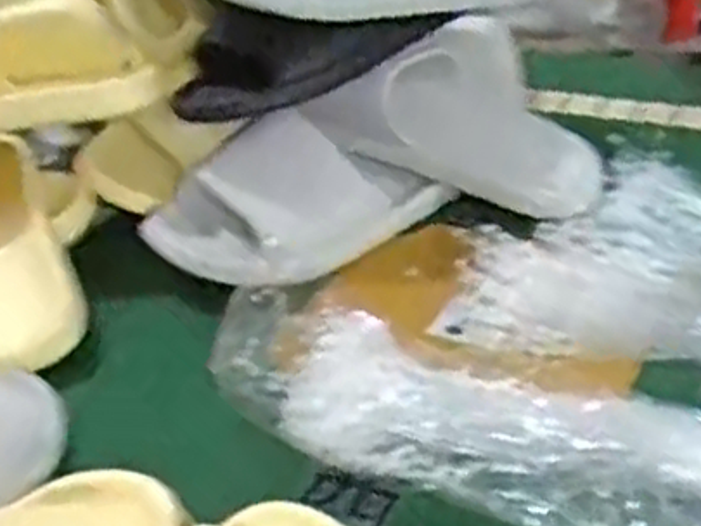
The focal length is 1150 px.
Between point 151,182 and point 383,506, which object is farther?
point 151,182

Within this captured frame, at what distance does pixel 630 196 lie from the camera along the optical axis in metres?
0.81

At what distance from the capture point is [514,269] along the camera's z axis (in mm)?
706

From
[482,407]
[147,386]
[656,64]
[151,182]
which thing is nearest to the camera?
[482,407]

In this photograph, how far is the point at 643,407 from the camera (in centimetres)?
60.0

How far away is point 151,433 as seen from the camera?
719mm

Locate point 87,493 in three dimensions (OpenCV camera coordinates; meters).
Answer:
(-0.132, 0.116, 0.575)

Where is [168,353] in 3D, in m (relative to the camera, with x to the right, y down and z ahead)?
(-0.117, 0.058, 0.735)

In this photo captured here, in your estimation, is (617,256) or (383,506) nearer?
(383,506)

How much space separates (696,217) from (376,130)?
0.753 ft

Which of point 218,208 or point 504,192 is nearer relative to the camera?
point 218,208

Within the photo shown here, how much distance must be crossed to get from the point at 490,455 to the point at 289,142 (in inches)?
12.14

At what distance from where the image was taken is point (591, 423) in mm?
595

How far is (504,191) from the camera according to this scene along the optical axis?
0.86 meters

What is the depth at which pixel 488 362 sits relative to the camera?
64.1cm

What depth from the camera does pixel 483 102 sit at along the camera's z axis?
0.90 meters

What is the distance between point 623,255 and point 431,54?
22.0 cm

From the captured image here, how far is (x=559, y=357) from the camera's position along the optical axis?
675 millimetres

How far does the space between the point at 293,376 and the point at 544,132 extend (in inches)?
14.94

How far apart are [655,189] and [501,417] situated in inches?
11.79

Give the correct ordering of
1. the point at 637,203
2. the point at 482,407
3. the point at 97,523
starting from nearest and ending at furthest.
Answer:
the point at 97,523
the point at 482,407
the point at 637,203

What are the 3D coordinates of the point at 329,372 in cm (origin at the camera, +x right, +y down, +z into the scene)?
(-1.1, 5.9, 61.8)

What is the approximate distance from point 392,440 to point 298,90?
0.31 meters
